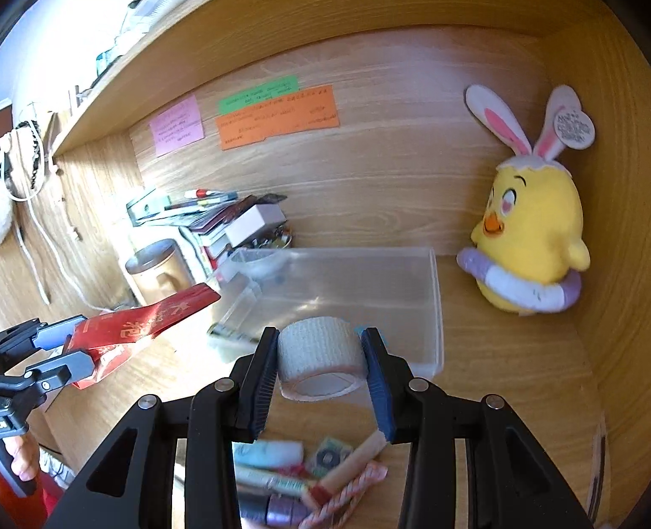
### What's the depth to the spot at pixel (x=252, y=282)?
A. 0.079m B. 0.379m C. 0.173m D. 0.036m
B. 0.379m

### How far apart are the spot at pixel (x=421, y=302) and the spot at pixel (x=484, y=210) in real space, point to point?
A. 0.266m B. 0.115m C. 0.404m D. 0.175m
D. 0.175m

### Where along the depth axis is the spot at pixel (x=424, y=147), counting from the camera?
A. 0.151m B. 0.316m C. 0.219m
B. 0.316m

